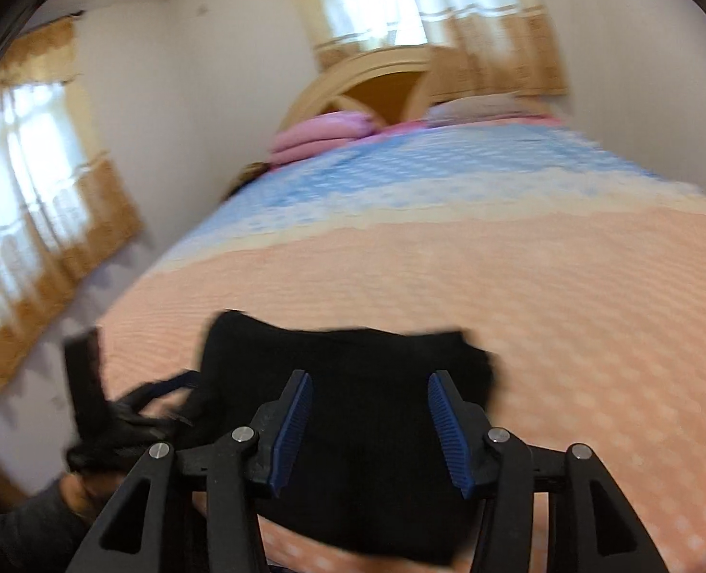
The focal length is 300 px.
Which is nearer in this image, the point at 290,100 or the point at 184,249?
the point at 184,249

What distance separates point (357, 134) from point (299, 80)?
769 millimetres

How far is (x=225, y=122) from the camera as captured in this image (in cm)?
196.3

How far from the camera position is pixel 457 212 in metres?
0.42

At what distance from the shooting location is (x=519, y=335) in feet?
0.63

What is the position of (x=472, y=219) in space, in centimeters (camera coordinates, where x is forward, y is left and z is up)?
(38.8, -16.7, 9.7)

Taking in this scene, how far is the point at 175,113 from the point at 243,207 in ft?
5.23

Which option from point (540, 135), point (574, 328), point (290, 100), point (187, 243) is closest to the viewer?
point (574, 328)

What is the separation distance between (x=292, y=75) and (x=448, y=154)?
5.161 ft

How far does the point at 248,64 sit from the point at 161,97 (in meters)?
0.70

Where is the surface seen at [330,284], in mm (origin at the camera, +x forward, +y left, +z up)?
(350, 26, 3)

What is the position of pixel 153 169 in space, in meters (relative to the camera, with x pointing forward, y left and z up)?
(1.582, 1.384, 0.824)

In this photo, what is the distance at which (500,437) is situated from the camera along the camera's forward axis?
0.220ft

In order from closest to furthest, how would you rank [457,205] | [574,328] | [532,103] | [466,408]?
1. [466,408]
2. [574,328]
3. [457,205]
4. [532,103]

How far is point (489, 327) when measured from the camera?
0.682ft

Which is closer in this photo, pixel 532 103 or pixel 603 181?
pixel 603 181

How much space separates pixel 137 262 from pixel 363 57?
1880 millimetres

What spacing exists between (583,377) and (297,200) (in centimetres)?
76.7

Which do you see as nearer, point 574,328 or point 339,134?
point 574,328

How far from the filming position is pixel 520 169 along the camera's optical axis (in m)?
0.51

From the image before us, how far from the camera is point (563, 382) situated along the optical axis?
0.483 ft

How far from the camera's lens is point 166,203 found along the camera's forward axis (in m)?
1.71

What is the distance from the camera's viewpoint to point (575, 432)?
121 mm
